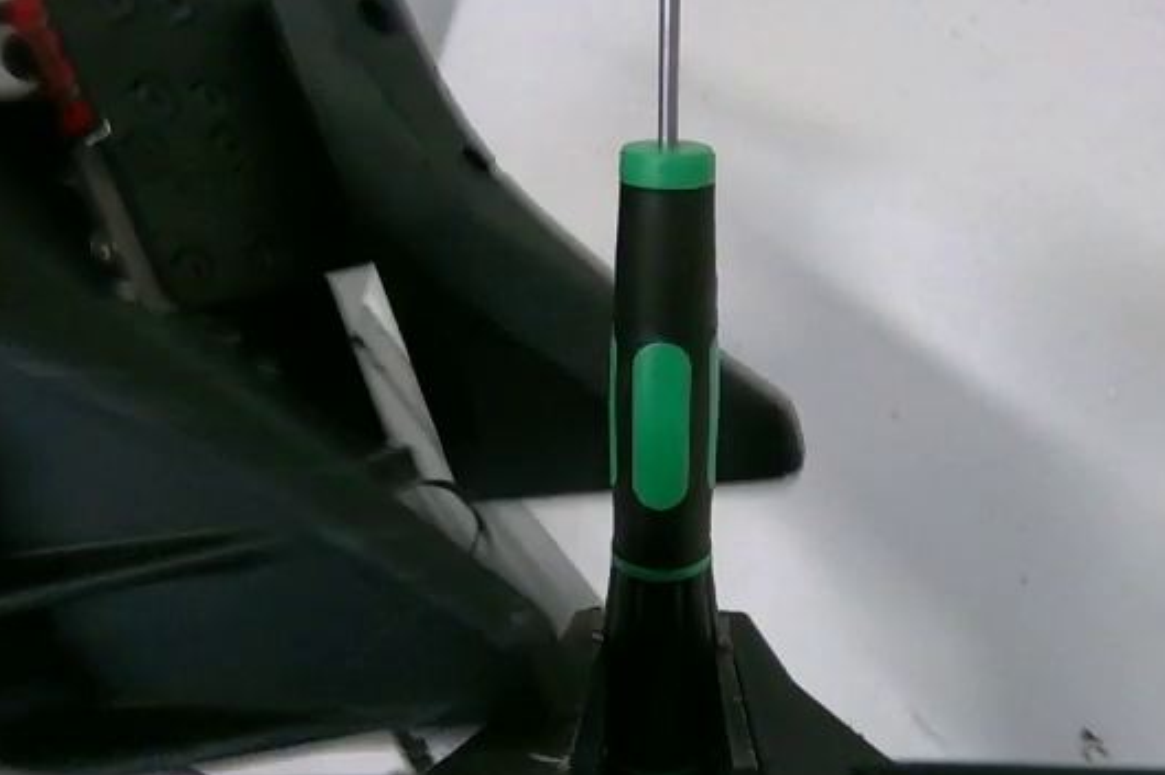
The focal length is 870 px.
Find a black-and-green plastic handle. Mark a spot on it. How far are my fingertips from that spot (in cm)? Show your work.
Where the fingertips would meet: pixel (662, 631), depth ≈ 14.9 cm
Black-and-green plastic handle: pixel (666, 368), depth ≈ 10.9 cm
Forward = object depth - fingertip depth = 10.9 - 14.9 = -4.0 cm
Right of the fingertips ≈ 0.1 cm
Down from the fingertips ≈ -3.9 cm
Distance = sqrt(forward^2 + right^2 + down^2) = sqrt((-4.0)^2 + 0.1^2 + (-3.9)^2) = 5.6 cm
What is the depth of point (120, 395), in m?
0.092
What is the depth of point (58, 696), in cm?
10.7
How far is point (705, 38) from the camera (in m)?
0.400
